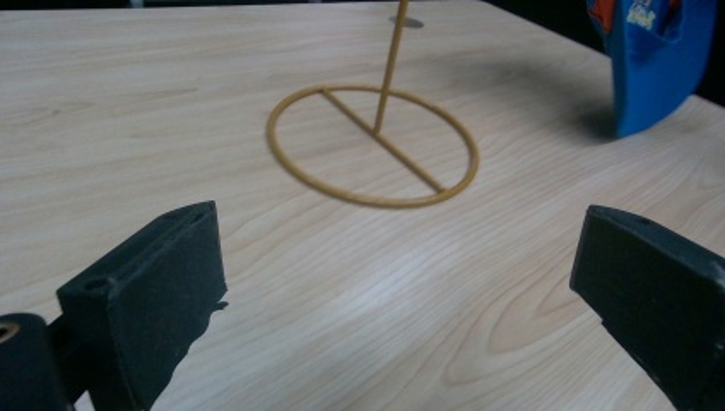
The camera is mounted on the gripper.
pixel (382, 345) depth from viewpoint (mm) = 164
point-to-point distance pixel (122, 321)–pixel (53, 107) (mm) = 277
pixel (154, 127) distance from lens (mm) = 254
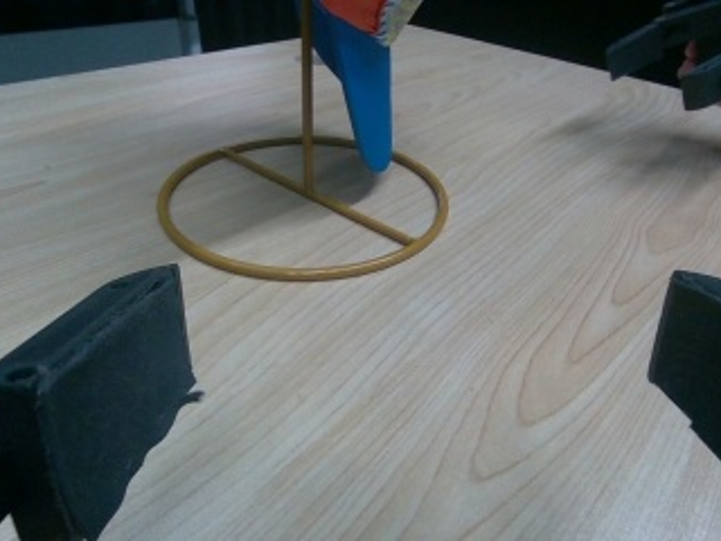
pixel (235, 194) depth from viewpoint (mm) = 280
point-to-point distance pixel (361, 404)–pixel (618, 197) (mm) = 232
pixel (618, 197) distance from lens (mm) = 304
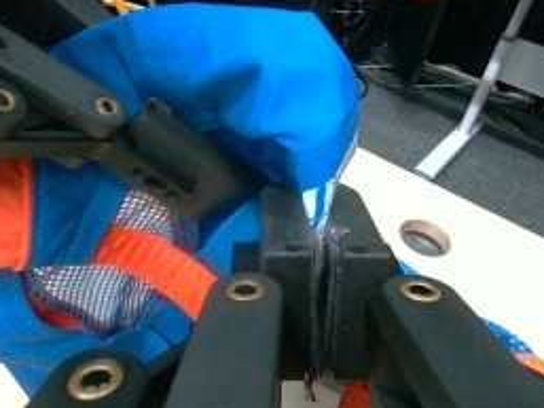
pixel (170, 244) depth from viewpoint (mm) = 136
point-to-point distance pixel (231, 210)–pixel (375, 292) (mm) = 46
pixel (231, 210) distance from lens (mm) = 114
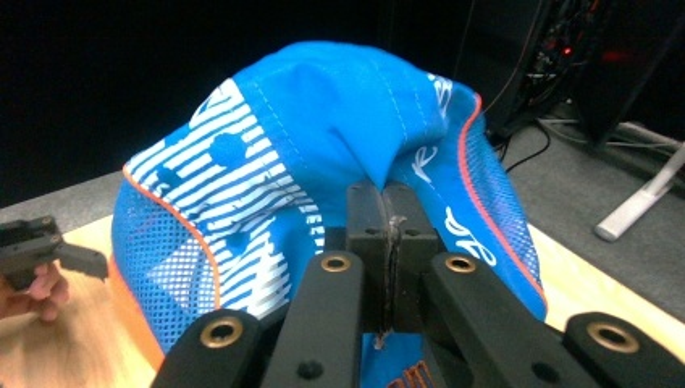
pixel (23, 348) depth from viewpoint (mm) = 319
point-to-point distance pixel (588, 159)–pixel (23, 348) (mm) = 1903
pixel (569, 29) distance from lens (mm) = 1566
